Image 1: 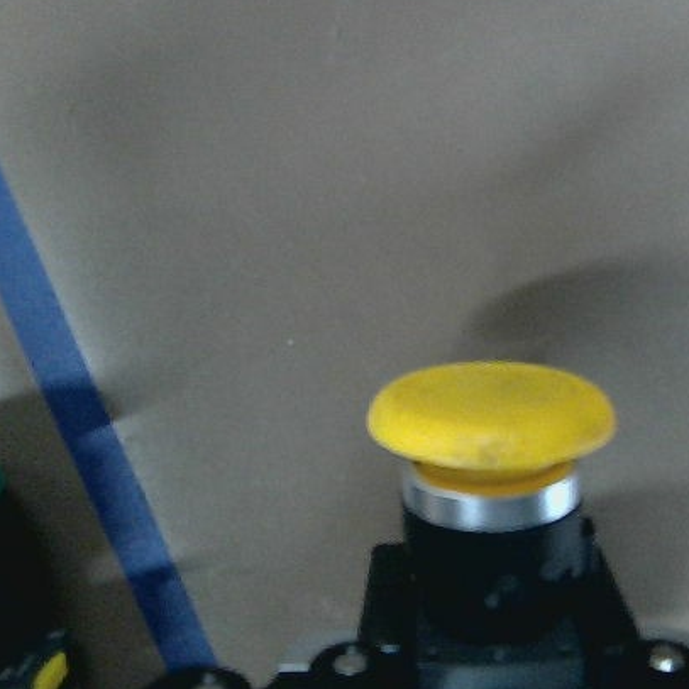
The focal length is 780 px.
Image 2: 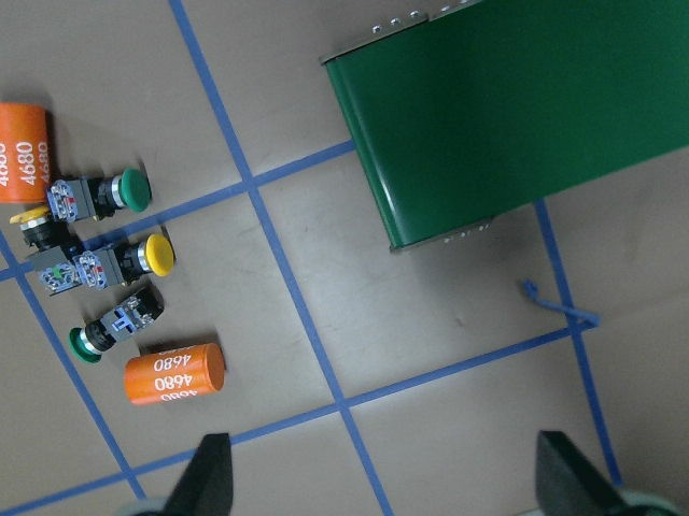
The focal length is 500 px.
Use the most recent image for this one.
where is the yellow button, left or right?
left
